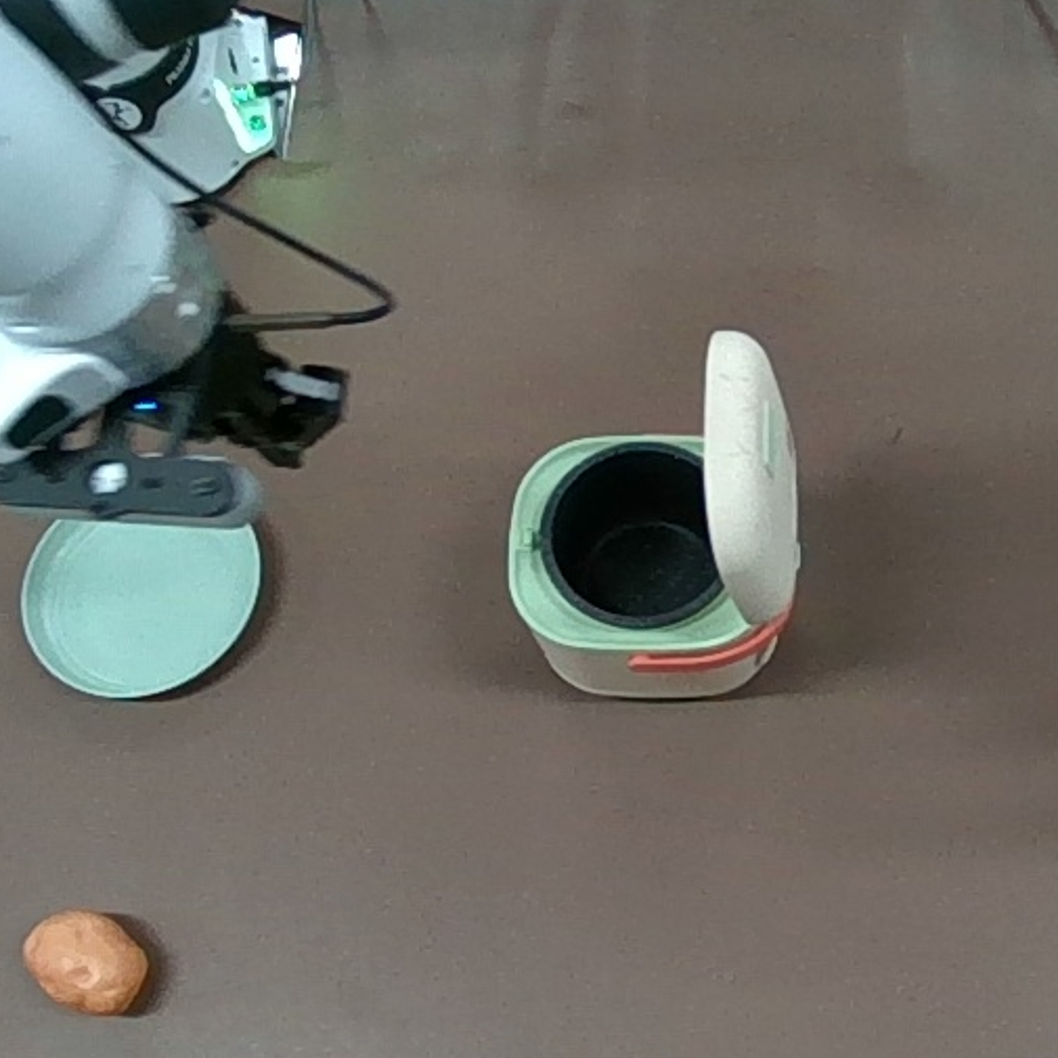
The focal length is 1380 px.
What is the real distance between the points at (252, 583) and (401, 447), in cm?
17.2
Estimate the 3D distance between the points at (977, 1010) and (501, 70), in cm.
97.9
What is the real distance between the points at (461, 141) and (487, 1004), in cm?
79.9
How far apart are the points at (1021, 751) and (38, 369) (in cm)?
77.1
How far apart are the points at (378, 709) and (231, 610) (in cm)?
15.3
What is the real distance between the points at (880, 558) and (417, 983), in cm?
50.1
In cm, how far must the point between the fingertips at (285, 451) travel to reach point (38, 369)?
23.0
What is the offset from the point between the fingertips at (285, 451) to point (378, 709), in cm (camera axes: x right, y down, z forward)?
-3.4, 16.9, 33.9
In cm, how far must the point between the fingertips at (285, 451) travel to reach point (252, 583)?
39.8
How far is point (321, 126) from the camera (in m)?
1.332
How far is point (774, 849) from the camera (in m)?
1.072
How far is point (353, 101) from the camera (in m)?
1.337
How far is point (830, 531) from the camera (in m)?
1.168
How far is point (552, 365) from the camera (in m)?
1.230
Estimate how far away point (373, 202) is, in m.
1.291
